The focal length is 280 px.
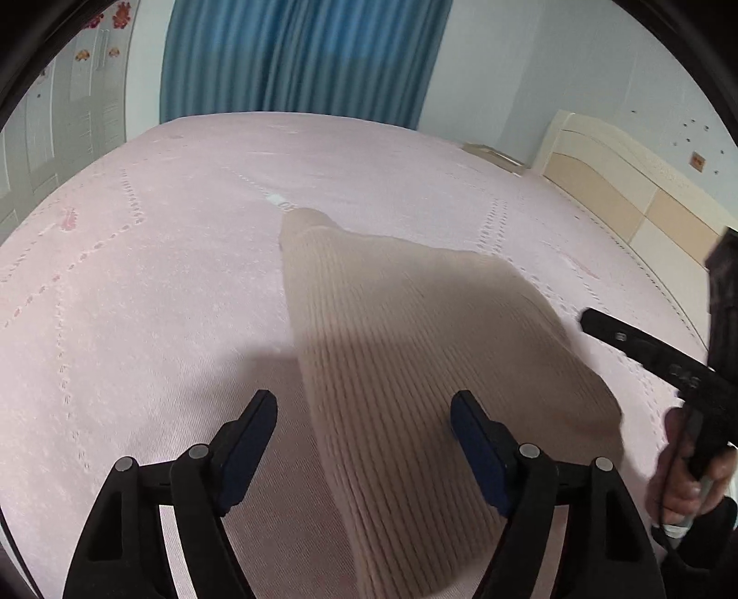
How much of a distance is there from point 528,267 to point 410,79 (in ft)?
6.094

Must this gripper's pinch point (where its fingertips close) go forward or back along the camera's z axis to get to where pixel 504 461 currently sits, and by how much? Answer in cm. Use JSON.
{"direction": "back", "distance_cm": 6.2}

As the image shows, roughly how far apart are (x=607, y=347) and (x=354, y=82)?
2007mm

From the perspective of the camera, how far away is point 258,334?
0.685 ft

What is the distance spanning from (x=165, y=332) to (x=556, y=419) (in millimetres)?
286

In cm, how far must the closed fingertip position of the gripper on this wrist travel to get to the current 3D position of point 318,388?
2.4

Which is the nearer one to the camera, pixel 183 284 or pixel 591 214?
pixel 183 284

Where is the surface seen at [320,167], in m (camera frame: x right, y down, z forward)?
(-0.087, -0.299, 0.497)

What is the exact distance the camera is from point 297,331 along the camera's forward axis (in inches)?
6.65

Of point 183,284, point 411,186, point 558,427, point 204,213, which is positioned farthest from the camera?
point 411,186

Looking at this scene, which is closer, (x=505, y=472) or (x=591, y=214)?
(x=505, y=472)

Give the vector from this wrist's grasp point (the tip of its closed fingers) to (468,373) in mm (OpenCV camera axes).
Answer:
(59, -4, 23)

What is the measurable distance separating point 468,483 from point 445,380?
0.058 metres

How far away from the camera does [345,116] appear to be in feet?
5.204

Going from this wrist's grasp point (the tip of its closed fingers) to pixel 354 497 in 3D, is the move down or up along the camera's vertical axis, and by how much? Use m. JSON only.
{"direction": "down", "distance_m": 0.038}

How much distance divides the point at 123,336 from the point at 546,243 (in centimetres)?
71.0

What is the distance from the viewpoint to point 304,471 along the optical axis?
14.2 centimetres

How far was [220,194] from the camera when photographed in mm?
359

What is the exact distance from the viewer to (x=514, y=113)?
156.5 centimetres

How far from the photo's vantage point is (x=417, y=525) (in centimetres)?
9.0

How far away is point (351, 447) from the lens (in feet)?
0.373

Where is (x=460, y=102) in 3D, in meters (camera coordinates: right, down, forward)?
(0.707, -1.617, 1.560)

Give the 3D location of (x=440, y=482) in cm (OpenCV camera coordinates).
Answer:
(3.2, 6.9, 10.3)

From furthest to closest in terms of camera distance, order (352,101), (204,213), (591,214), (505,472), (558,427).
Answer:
1. (352,101)
2. (591,214)
3. (204,213)
4. (558,427)
5. (505,472)

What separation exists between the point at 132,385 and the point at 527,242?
24.23 inches

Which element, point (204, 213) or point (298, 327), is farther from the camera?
point (204, 213)

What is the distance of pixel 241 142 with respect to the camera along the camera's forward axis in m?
0.579
